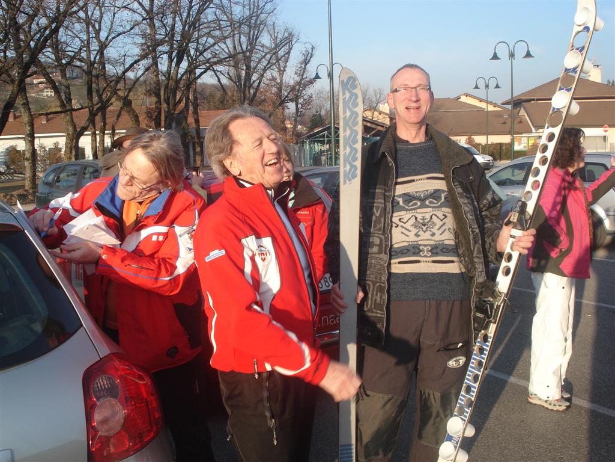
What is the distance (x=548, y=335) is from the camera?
3.74 m

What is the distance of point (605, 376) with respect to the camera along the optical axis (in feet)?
14.5

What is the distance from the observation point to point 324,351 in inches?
150

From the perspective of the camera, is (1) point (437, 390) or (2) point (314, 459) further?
(2) point (314, 459)

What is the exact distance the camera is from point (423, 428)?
8.52 feet

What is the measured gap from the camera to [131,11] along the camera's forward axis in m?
21.1

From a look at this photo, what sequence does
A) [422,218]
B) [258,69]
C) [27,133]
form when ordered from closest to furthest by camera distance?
[422,218] → [27,133] → [258,69]

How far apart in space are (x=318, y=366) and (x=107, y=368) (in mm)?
693

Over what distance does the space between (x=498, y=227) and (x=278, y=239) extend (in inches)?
47.7

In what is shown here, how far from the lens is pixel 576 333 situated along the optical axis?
5465 mm

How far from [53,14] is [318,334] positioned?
60.6 feet

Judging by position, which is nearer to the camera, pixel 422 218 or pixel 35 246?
pixel 35 246

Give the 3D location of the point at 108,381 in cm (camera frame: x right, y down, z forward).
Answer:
(-64, 48, 180)

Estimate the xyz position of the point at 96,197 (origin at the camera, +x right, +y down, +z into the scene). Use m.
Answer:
(-1.08, -0.17, 2.87)

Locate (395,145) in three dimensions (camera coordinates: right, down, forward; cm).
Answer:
(41, -39, 260)

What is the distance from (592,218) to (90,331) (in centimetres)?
336

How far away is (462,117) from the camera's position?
65812 mm

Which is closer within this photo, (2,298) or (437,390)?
(2,298)

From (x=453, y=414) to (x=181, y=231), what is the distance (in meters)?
1.46

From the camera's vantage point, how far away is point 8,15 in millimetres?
17594

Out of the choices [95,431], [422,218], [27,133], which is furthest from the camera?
[27,133]

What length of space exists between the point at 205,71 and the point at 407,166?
2449 centimetres

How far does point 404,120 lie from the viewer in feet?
8.38
